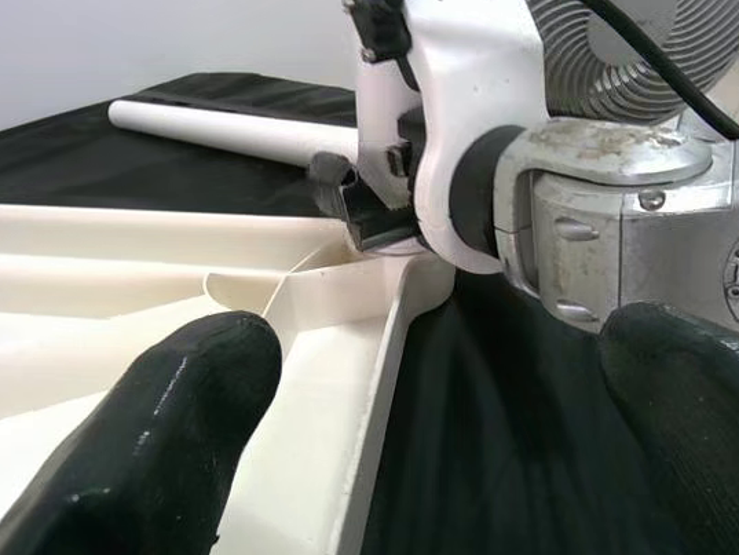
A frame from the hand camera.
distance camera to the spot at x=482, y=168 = 7.1 in
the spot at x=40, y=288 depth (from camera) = 11.0 in
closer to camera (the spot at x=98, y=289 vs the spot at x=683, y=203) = the spot at x=683, y=203
